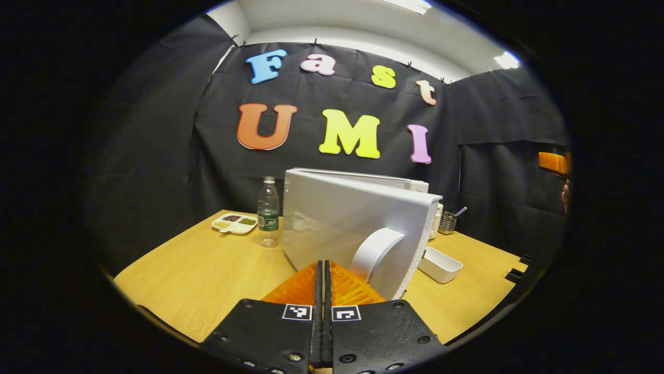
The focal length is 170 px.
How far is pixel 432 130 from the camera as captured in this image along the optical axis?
0.898 metres

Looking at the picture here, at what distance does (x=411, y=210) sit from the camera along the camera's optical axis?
0.118 m

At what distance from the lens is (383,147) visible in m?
0.898

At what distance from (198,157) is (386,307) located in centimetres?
95.2

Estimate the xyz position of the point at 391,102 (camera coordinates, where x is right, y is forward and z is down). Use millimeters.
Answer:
(402, 887, -636)

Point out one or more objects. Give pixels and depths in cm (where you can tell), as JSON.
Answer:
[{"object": "divided snack dish", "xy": [234, 223], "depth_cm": 50.0}, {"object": "microwave door", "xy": [358, 223], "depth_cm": 16.1}, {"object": "utensil holder", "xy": [447, 221], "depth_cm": 58.1}, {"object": "clear water bottle", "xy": [268, 212]}, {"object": "curved white handle", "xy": [377, 250], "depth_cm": 11.4}, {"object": "wooden table", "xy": [207, 270], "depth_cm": 23.6}]

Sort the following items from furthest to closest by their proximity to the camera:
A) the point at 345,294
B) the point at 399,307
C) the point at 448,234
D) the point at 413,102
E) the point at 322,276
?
the point at 413,102, the point at 448,234, the point at 322,276, the point at 345,294, the point at 399,307

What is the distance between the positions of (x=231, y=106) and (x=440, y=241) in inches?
47.82

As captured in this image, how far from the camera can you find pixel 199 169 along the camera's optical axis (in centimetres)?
65.3

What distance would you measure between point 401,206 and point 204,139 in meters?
0.926

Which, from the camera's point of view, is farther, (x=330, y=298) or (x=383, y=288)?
(x=383, y=288)

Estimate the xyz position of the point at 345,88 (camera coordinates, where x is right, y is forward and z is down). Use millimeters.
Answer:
(93, 828, -693)

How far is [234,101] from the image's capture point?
67.0 cm

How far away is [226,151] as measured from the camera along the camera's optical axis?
69.1cm

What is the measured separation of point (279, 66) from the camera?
0.717 metres

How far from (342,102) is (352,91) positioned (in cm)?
12.3

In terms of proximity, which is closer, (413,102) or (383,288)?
(383,288)

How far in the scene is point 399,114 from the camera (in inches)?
34.84
